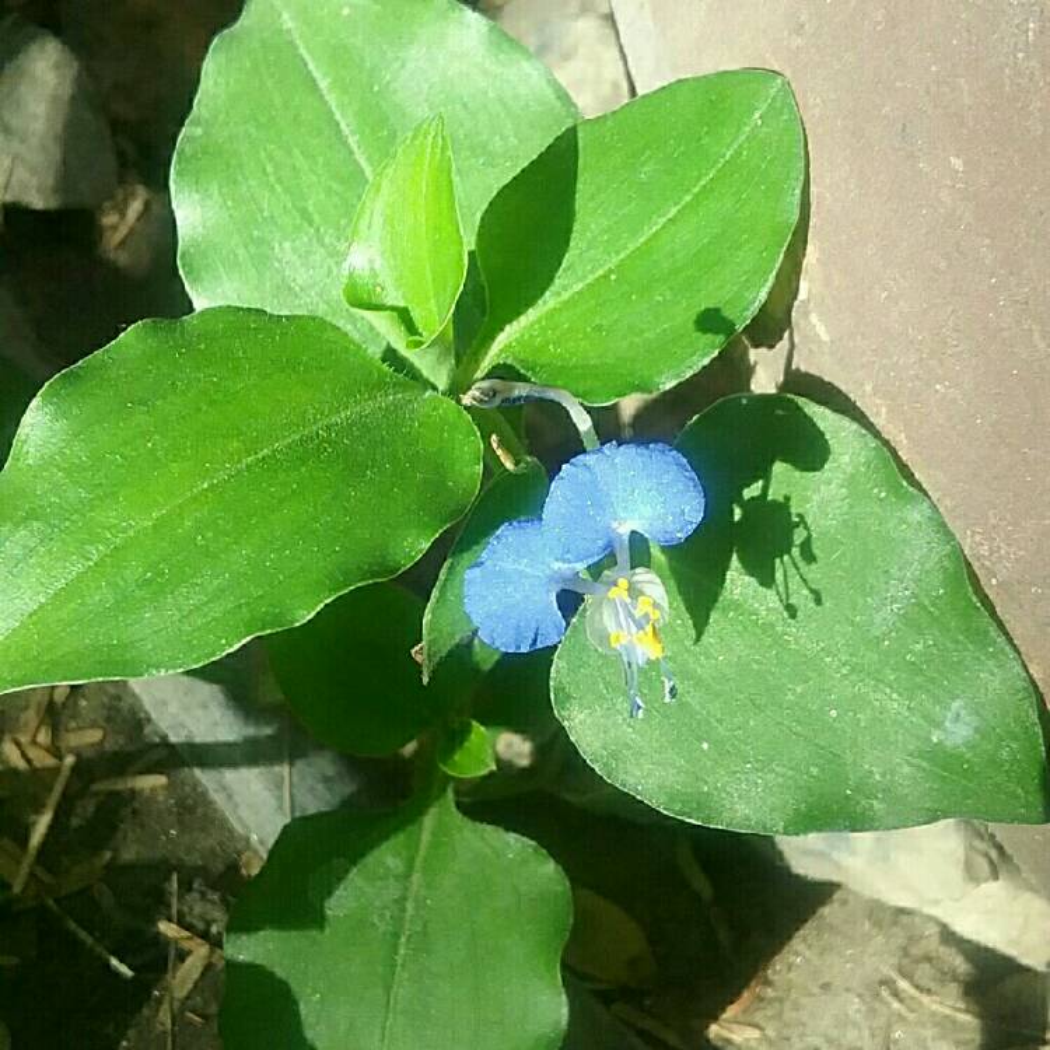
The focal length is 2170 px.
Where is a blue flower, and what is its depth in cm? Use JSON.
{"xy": [584, 542], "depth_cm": 22.4}
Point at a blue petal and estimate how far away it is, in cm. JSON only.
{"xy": [622, 500], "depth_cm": 22.2}
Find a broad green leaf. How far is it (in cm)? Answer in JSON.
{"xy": [644, 235], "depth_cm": 24.3}
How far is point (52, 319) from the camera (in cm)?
32.1
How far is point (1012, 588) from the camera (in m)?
0.253
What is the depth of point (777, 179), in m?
0.242
